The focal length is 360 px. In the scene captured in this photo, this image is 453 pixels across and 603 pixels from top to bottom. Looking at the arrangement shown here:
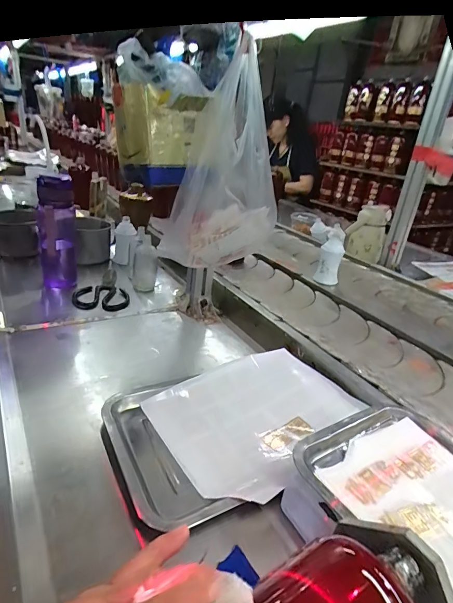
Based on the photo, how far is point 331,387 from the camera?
21.86 inches

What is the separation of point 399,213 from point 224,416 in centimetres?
85.4

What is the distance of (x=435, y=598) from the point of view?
22.2 centimetres

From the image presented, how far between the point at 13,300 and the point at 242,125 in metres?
0.68

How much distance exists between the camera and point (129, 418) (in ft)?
1.52

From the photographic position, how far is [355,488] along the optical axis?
1.172 ft

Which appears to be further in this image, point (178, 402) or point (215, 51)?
point (215, 51)

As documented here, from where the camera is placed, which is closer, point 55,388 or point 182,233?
point 55,388

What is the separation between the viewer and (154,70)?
0.52 meters

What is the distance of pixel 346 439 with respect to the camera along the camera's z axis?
40.9cm

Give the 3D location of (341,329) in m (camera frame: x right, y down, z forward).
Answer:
(0.227, 0.055, 0.714)

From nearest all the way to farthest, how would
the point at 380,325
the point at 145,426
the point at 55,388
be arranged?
1. the point at 145,426
2. the point at 55,388
3. the point at 380,325

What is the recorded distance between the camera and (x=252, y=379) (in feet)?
1.83

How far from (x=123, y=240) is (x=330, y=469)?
71.4cm

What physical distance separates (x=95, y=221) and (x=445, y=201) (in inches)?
61.55

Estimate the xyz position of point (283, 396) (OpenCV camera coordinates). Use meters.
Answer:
(0.085, 0.141, 0.539)

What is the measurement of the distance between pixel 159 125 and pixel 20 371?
0.41 metres

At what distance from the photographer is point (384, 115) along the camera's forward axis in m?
1.59

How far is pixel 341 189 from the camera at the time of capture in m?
1.76

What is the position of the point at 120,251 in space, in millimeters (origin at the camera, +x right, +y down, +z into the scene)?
(-266, -126, 908)

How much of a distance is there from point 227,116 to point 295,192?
5.237 ft

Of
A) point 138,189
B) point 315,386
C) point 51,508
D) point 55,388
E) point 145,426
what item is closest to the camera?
point 51,508

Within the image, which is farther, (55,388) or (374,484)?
(55,388)
